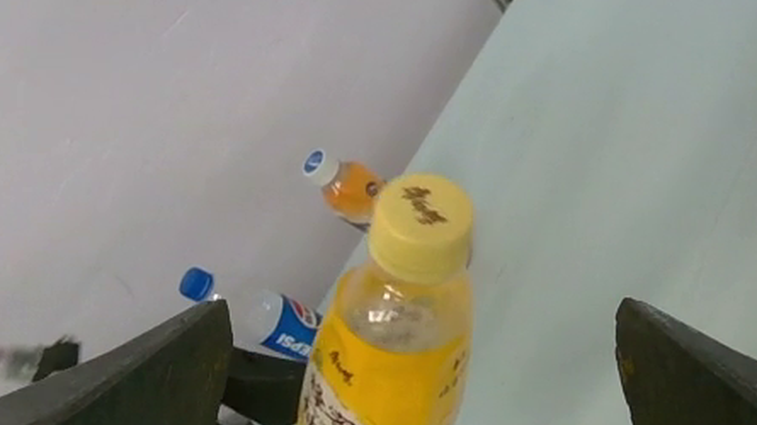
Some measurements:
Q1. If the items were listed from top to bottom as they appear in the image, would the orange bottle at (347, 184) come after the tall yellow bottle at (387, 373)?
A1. no

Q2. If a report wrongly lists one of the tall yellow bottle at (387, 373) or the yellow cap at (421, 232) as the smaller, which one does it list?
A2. the tall yellow bottle

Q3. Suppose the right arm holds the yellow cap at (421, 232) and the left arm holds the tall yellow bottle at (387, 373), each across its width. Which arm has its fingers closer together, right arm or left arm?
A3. right arm

